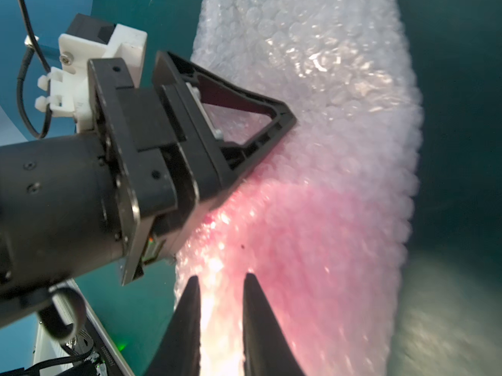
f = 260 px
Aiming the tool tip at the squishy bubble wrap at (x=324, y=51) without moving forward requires sixty millimetres right and seventy-one millimetres up.
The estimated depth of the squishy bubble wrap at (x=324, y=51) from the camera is one hundred forty-two millimetres.
